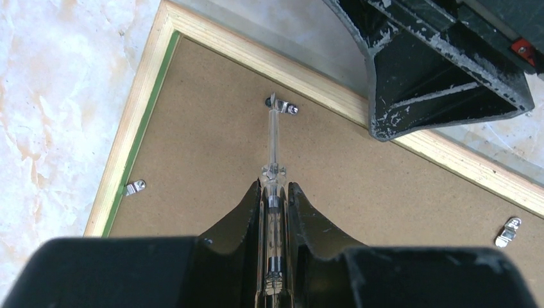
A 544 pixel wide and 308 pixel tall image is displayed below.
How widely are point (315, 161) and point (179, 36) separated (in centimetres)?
12.6

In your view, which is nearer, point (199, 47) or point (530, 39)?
point (530, 39)

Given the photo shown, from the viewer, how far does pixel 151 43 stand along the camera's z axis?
18.1 cm

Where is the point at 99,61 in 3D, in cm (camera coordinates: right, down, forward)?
(-13.6, -7.1, 21.1)

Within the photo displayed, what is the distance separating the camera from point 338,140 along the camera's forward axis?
189 millimetres

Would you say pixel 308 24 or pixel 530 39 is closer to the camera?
pixel 530 39

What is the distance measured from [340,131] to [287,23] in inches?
3.22

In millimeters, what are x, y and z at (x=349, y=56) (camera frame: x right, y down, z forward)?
(49, -66, 187)

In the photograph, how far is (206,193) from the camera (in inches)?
8.28

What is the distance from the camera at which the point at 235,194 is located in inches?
8.16

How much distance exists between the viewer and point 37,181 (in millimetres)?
242

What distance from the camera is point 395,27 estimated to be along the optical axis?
0.308 feet

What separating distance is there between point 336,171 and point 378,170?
2.9 centimetres

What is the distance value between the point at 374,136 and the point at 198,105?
4.77 inches

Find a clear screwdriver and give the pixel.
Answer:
(272,144)

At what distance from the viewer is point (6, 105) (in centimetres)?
23.0

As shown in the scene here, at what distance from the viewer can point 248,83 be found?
7.44 inches

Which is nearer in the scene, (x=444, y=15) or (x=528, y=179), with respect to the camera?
(x=444, y=15)
